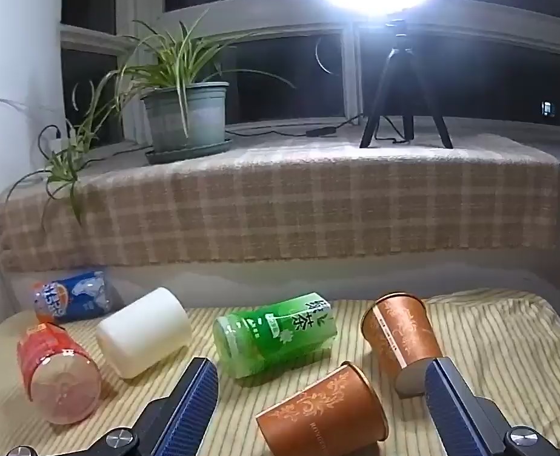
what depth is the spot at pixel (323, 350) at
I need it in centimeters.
38.9 centimeters

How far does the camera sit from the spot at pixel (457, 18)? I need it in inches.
39.4 inches

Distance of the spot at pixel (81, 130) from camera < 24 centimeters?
no

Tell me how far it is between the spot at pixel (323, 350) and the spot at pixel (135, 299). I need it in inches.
12.4 inches

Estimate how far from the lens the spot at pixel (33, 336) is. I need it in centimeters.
31.9 centimeters

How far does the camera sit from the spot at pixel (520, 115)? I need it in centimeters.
109.1 centimeters

